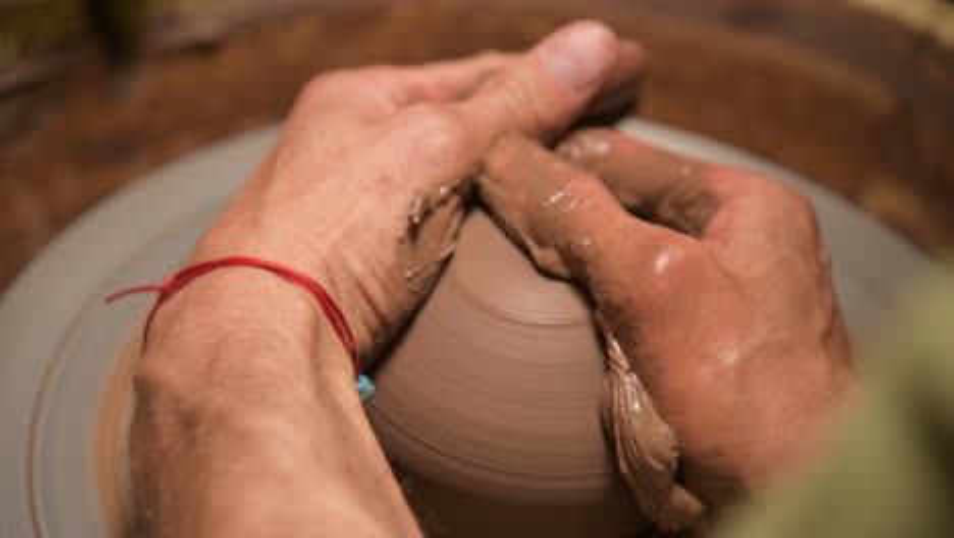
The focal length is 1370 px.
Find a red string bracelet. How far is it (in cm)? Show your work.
Position in the image: (259, 263)
Endpoints: (109, 296), (343, 316)
Span in pixels = √((343 − 109)² + (316 − 296)²) = 235 px
Physical span ≈ 8.0 cm
Distance = focal length × physical span / span in pixels = 1370 × 8.0 / 235 = 46.6 cm
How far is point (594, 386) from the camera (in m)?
0.464
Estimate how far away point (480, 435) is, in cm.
46.0
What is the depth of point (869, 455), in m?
0.252
